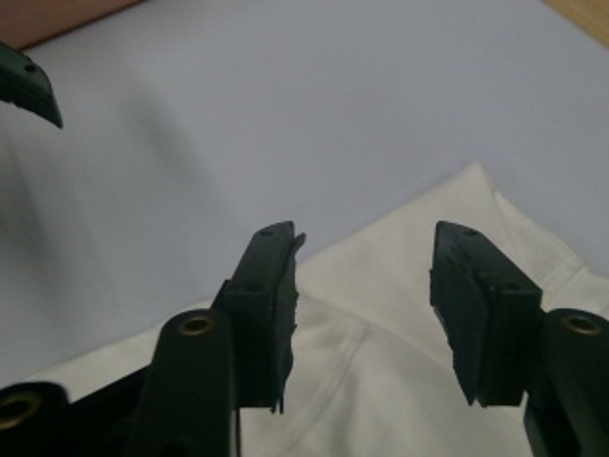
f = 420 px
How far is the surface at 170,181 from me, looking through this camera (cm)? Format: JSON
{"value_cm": 23}

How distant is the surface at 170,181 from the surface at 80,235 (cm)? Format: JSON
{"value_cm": 5}

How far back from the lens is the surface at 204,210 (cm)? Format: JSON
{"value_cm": 22}

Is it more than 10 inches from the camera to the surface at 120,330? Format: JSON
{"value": false}

